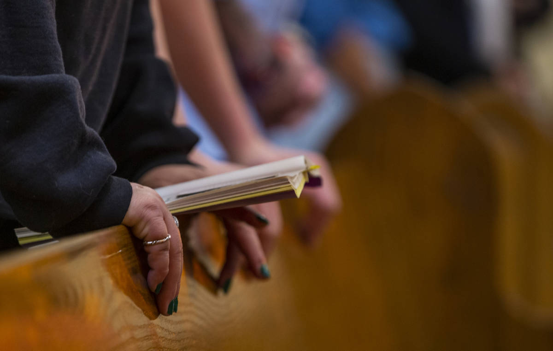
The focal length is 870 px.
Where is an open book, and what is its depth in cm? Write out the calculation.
Position in the image: (226, 191)
Edge pixels: (17, 237), (316, 171)
Apparent size = sqrt((316 - 17)^2 + (237 - 171)^2) = 306 px
Actual size ≈ 27.0 cm
Distance = focal length * actual size / apparent size = 870 * 27.0 / 306 = 76.8 cm
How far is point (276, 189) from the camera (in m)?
0.744
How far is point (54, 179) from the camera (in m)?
0.672
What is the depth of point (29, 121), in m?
0.679
